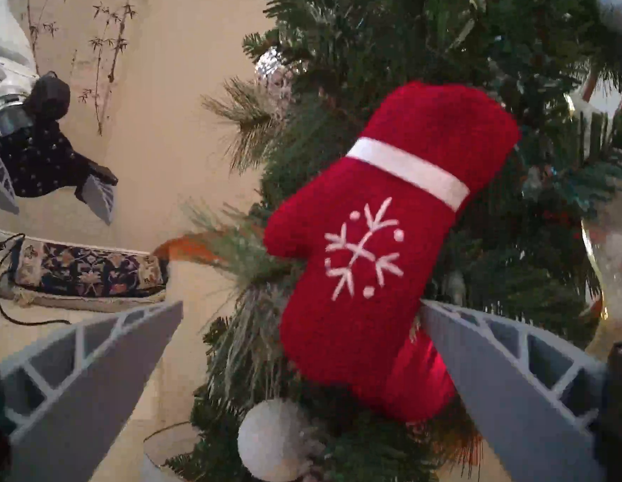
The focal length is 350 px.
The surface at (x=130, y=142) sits one hundred thirty-eight centimetres from the camera.
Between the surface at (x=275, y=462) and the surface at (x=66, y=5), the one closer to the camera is the surface at (x=275, y=462).
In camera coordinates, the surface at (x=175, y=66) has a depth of one hundred thirty centimetres.
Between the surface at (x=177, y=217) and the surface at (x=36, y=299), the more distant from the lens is the surface at (x=177, y=217).
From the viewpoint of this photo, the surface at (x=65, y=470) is six centimetres away.
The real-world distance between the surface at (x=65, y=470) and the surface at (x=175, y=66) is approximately one hundred fifty-four centimetres.
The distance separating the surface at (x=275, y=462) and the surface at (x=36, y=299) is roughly one hundred forty-six centimetres.
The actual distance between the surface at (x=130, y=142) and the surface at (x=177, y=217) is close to forty-two centimetres.
